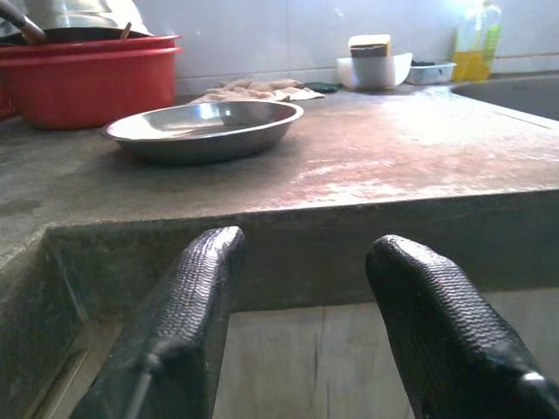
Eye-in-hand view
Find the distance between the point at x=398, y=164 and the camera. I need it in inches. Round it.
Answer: approximately 11 in
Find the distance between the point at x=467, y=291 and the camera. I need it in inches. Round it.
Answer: approximately 3 in
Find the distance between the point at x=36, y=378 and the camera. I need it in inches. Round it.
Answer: approximately 8 in
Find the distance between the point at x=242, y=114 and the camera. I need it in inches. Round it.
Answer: approximately 16 in
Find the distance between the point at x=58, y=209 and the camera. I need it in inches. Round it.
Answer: approximately 9 in
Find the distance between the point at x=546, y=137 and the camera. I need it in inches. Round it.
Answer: approximately 12 in
